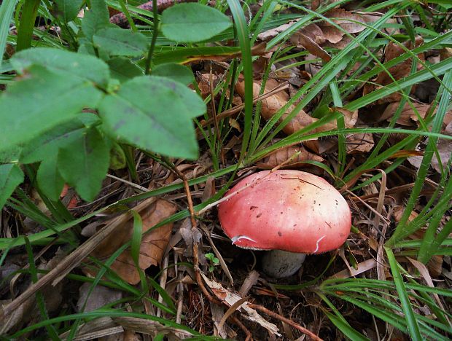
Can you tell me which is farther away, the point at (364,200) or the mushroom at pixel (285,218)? The point at (364,200).
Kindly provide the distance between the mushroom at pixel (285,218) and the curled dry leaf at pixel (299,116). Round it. 11 cm.
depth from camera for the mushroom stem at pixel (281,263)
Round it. 33 cm.
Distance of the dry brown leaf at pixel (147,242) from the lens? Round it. 30 cm.
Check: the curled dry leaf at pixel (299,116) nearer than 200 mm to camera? Nope.
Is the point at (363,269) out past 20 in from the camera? Nope.
